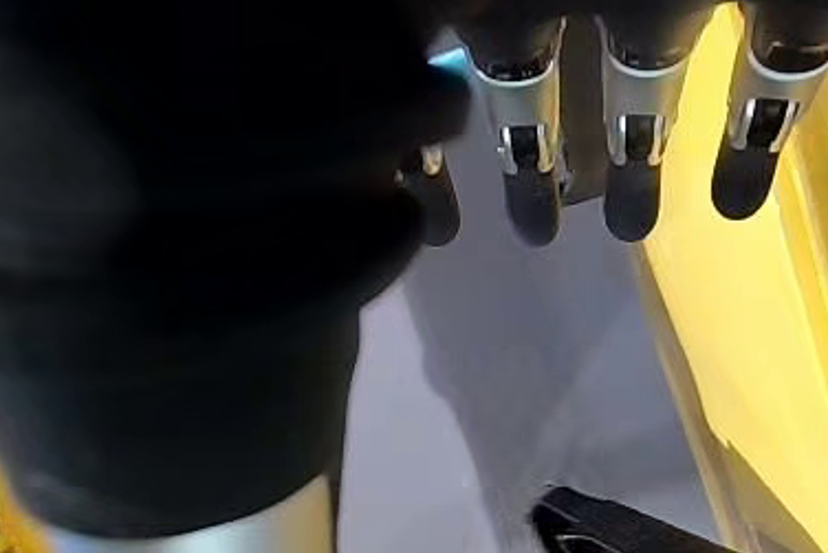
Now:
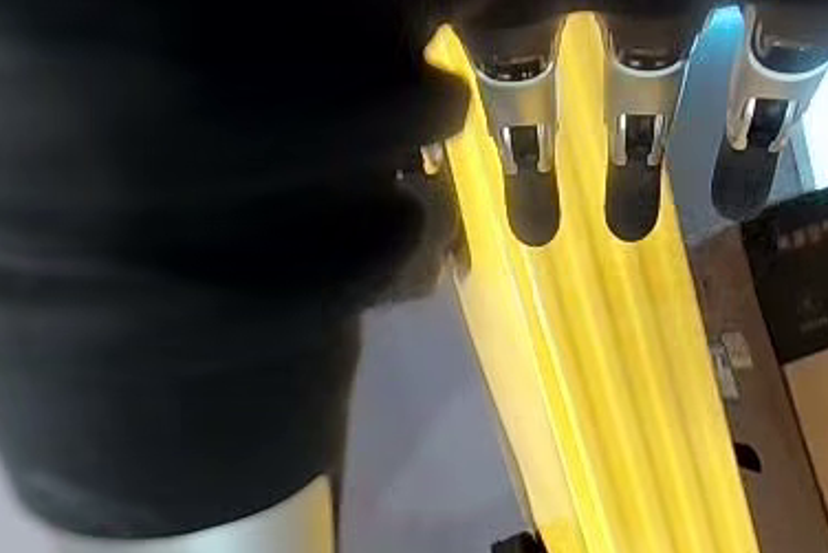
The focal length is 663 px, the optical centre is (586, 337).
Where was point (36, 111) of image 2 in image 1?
on the gripper
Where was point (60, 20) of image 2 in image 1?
on the gripper
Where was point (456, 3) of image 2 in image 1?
on the gripper
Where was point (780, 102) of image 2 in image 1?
on the gripper
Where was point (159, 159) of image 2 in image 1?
on the gripper
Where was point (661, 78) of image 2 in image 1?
on the gripper
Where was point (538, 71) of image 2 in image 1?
on the gripper
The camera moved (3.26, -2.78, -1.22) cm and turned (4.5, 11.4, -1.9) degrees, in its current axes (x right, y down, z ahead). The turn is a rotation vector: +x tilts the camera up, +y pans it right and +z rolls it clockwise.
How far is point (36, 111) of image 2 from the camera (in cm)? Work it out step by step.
Same point in image 1: it moves with the camera, so can't triangulate
Depth by eye ≈ 4.6 cm
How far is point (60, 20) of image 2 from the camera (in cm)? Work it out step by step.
Same point in image 1: it moves with the camera, so can't triangulate
Depth by eye ≈ 4.3 cm
